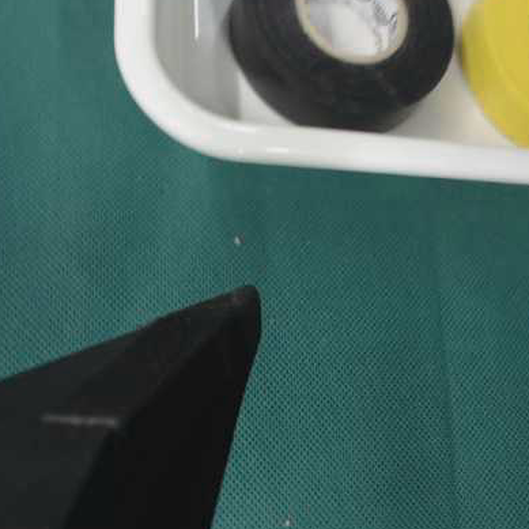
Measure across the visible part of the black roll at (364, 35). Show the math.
Actual span ≈ 7.3 cm
Opposite edges: (227, 35), (454, 35)
Span in the image = 454 − 227 = 227 px
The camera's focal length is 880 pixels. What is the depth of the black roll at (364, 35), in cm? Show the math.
Distance = focal length × actual span ÷ span in the image = 880 × 7.3 ÷ 227 = 28.3 cm
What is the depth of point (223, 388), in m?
0.13
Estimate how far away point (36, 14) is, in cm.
26.4
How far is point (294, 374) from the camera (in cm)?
25.8
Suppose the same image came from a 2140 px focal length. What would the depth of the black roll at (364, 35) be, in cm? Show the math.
Distance = focal length × actual span ÷ span in the image = 2140 × 7.3 ÷ 227 = 68.8 cm
